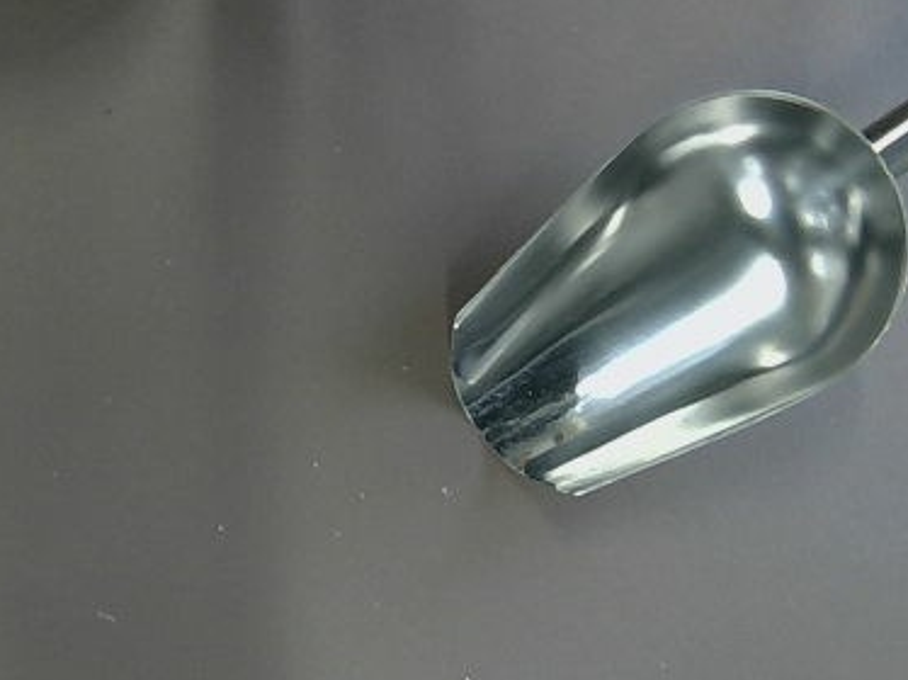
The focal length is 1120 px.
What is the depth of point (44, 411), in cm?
37.1
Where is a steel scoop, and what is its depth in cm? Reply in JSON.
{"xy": [685, 285], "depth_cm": 35.7}
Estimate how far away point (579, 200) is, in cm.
35.9
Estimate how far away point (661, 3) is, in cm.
38.4
